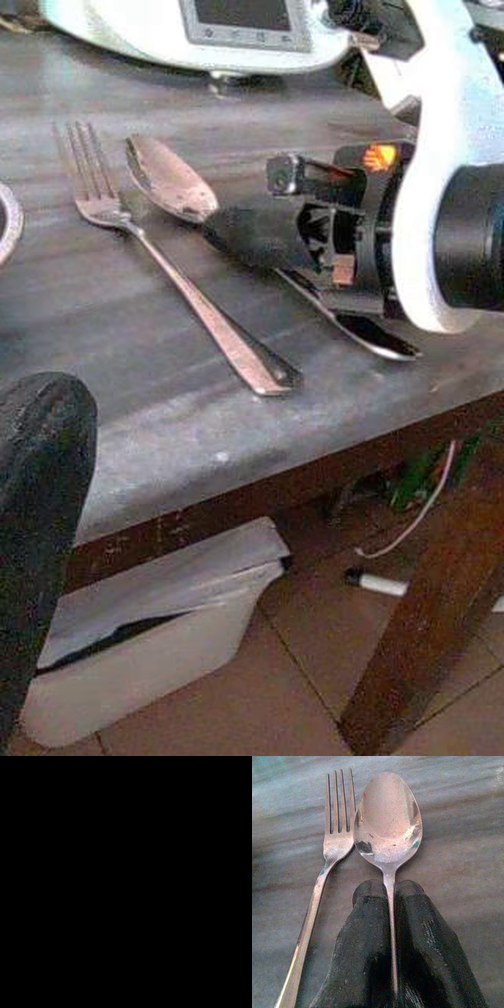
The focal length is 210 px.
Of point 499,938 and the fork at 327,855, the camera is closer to point 499,938.
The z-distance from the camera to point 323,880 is 0.108m.
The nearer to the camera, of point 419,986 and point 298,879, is point 419,986.
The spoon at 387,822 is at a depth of 0.122m.
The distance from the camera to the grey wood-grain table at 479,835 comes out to 0.108m.
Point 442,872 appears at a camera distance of 0.098m.
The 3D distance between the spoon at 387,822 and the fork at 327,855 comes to 0.040m.
